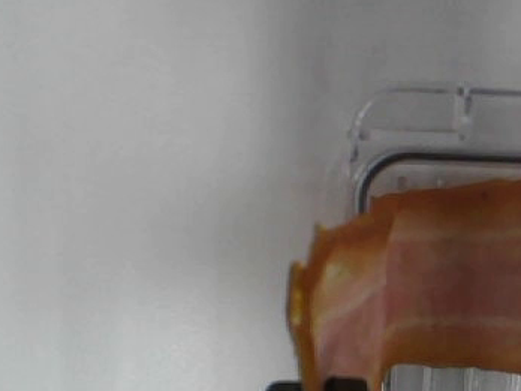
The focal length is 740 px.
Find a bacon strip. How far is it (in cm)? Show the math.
Pixel: (469, 276)
Opposite edges: (400, 194), (454, 366)
Size in pixels = sqrt((454 - 400)^2 + (366 - 194)^2) = 180 px
Actual size: about 4.7 cm
Depth = focal length * actual size / size in pixels = 740 * 4.7 / 180 = 19.3 cm
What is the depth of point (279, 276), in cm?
18.2
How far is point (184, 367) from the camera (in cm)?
18.6
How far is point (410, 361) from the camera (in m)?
0.186
